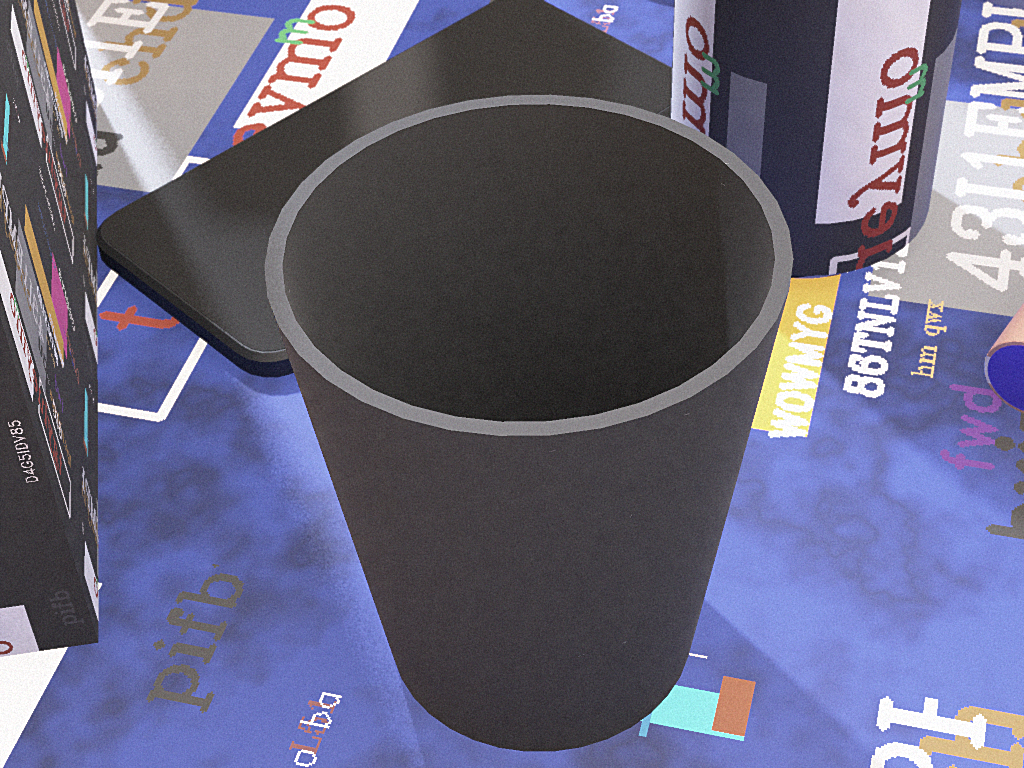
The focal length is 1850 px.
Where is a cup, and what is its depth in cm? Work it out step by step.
Pixel: (523, 321)
Endpoints: (471, 100), (674, 683)
Apparent span = √((674 - 471)² + (683 - 100)²) = 617 px
Physical span ≈ 12.0 cm
Distance from the camera = focal length · physical span / apparent span = 1850 · 12.0 / 617 = 36.0 cm
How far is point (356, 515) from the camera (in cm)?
32.3
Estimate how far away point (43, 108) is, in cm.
40.9
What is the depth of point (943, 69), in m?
0.425
